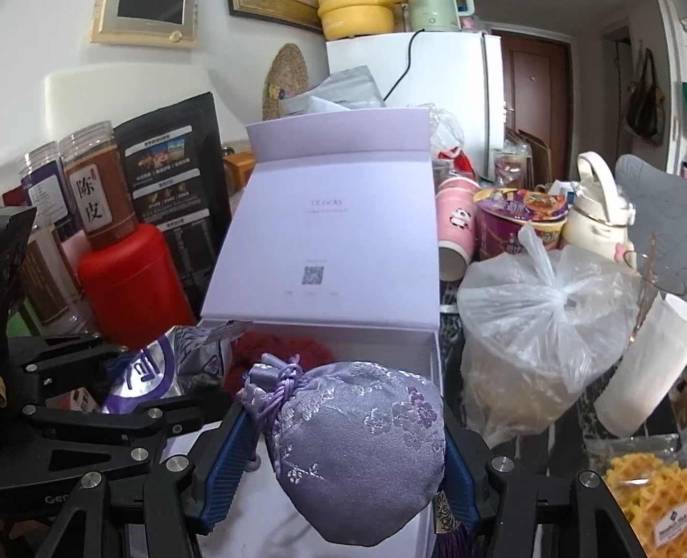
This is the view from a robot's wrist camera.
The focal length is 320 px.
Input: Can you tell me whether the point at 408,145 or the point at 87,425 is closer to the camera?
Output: the point at 87,425
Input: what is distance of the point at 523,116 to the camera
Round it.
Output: 283cm
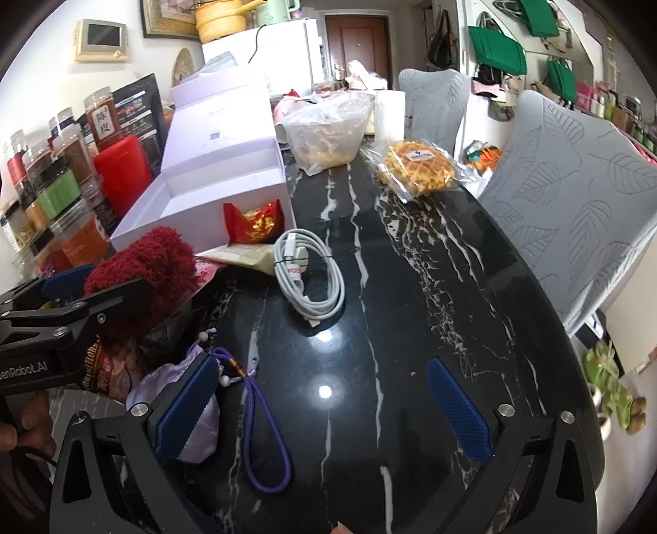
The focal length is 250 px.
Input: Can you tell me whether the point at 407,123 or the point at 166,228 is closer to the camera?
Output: the point at 166,228
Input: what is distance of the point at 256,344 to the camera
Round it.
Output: 18cm
